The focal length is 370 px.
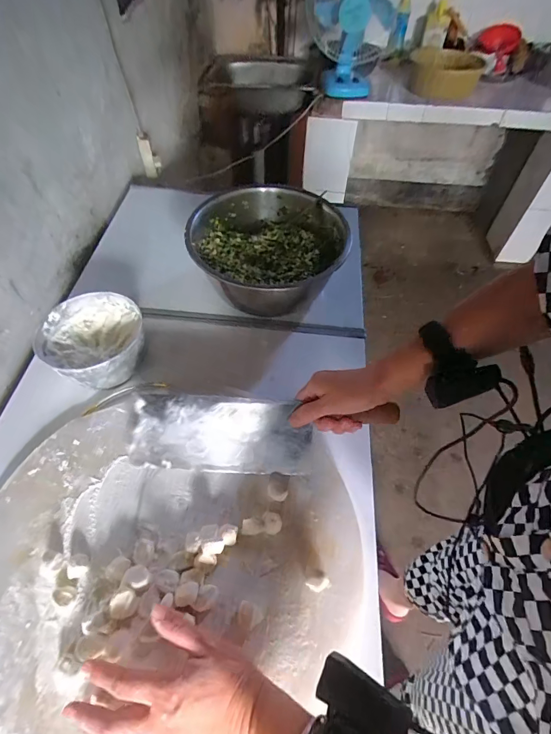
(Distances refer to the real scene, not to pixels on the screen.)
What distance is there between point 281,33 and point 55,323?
204.4 cm

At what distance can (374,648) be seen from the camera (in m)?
0.380

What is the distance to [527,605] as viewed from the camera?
0.282 meters

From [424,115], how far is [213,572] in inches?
70.28

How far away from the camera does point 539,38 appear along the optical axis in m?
1.326

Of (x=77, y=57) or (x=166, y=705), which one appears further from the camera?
(x=77, y=57)

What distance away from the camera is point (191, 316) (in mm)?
647

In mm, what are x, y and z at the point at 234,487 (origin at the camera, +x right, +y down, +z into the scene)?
(-52, 151, 464)

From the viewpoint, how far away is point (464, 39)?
150.5 cm

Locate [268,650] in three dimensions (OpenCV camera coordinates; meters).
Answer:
(-0.007, 0.290, 0.379)

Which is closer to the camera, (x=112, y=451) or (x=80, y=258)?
(x=112, y=451)

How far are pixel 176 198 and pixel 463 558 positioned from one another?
3.096 feet

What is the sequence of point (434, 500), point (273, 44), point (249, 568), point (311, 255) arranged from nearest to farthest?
point (249, 568)
point (311, 255)
point (434, 500)
point (273, 44)

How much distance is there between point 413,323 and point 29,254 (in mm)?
1710

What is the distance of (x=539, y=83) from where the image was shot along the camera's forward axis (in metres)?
1.407

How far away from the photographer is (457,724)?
524mm

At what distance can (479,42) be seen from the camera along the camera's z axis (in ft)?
4.728

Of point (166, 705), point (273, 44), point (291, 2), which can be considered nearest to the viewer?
point (166, 705)

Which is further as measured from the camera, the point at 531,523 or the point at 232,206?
the point at 232,206

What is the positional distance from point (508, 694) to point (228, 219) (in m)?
0.786

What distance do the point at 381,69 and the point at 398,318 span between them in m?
1.084

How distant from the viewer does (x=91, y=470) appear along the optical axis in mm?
475

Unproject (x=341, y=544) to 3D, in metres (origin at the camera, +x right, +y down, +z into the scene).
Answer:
(0.078, 0.210, 0.438)
